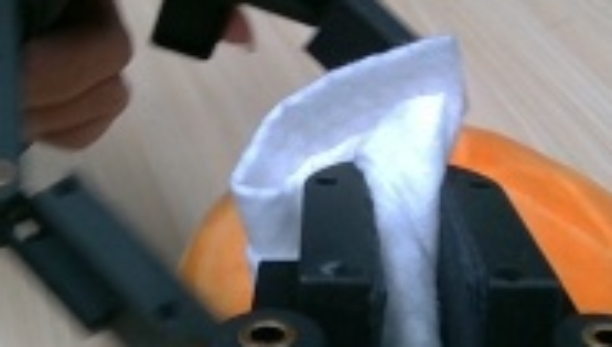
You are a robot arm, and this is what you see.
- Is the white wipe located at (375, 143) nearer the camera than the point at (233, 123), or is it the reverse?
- The white wipe located at (375, 143)
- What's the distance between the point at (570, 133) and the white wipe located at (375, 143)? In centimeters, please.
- 23.1 cm
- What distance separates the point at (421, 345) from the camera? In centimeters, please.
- 8.5 cm
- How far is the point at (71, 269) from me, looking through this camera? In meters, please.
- 0.127 m
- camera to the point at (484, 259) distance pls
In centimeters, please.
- 7.5 cm
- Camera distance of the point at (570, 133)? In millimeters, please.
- 313 mm
